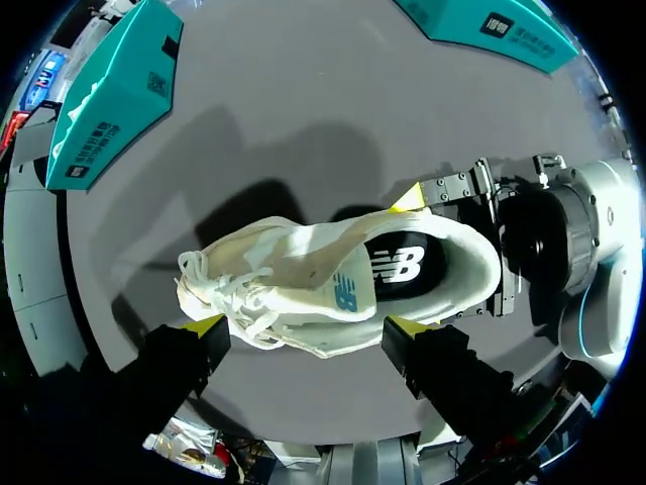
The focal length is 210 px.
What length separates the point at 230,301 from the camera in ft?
0.470

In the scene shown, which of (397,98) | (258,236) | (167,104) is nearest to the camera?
(258,236)

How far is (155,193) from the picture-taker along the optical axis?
0.794ft

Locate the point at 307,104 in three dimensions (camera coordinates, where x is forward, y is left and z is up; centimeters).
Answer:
(20.2, 0.9, 15.2)

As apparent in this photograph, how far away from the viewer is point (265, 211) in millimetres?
221

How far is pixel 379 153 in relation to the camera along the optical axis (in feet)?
0.651

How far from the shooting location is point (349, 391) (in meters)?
0.232

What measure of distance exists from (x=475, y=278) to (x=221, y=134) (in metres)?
0.287

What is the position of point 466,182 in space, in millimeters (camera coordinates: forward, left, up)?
(136, -122, 48)

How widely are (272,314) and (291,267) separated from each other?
0.036m

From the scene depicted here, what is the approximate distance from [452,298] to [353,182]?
0.141 metres

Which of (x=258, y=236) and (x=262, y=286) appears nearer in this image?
(x=262, y=286)

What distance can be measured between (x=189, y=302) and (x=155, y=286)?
14.6cm

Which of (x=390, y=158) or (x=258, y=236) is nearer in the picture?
(x=258, y=236)

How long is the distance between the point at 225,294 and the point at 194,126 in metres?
0.231

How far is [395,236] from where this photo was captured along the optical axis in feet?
0.554

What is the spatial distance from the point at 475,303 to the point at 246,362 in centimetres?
27.4

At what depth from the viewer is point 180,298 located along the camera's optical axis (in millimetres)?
186

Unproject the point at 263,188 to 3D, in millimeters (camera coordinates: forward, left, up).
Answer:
(219, 55, 57)

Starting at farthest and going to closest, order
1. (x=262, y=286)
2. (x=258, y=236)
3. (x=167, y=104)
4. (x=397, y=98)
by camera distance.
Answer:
(x=167, y=104) → (x=397, y=98) → (x=258, y=236) → (x=262, y=286)

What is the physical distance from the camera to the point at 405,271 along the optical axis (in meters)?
0.169

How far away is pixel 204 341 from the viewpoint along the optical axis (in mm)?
70

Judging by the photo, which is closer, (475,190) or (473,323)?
(475,190)
